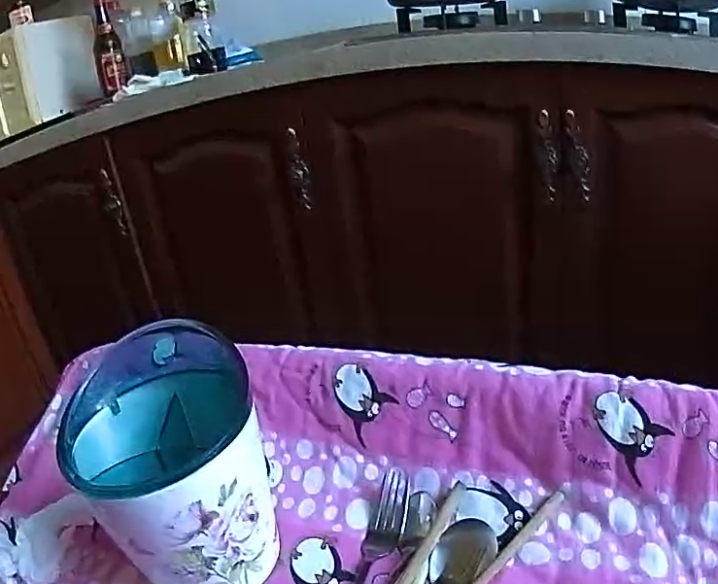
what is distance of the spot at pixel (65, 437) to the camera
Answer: The distance from the camera to the spot at pixel (65, 437) is 308 mm.
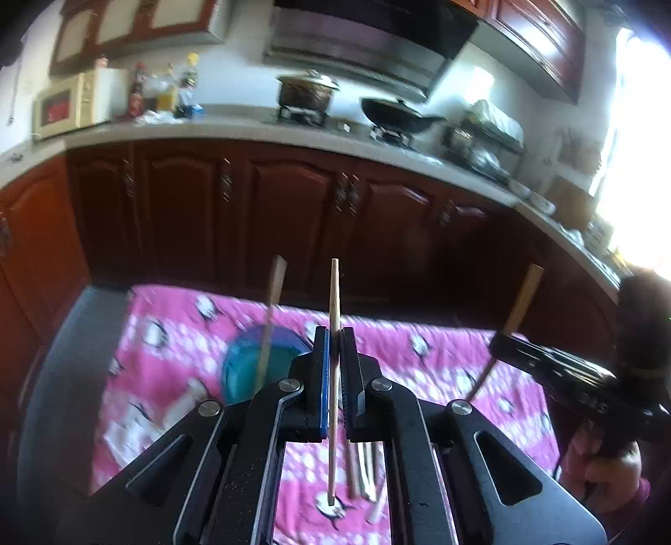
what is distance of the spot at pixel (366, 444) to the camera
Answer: The distance from the camera to the spot at pixel (366, 444) is 315 mm.
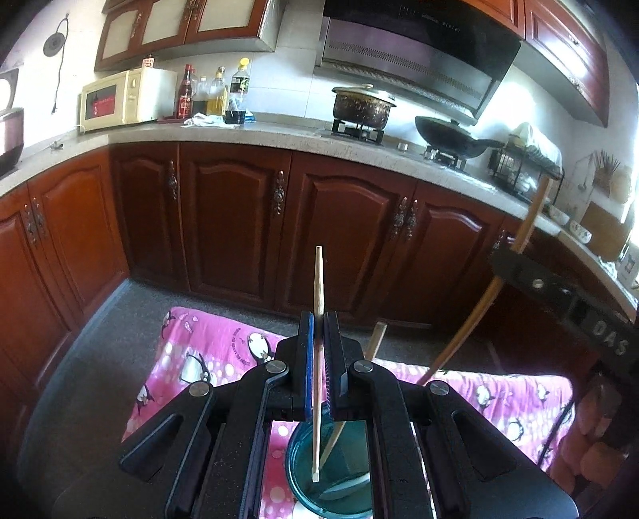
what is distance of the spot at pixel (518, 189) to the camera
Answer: The distance from the camera to the spot at pixel (518, 189) is 930 mm.
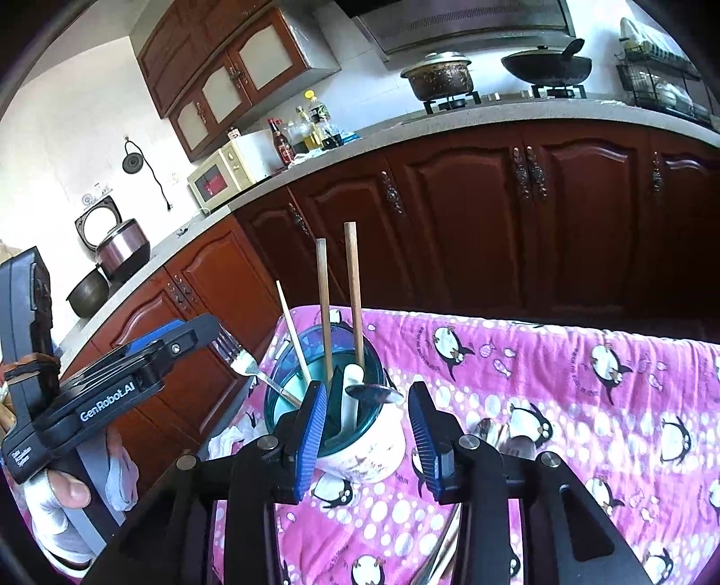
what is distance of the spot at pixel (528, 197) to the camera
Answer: The distance from the camera to the spot at pixel (528, 197) is 605 mm.
